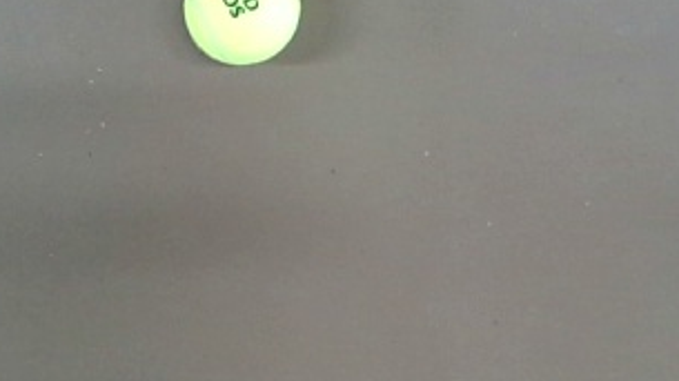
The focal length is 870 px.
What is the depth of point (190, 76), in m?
0.558
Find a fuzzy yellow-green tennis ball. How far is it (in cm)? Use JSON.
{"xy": [243, 1], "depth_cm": 48.4}
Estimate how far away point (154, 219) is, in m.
0.576
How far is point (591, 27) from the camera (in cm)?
54.3
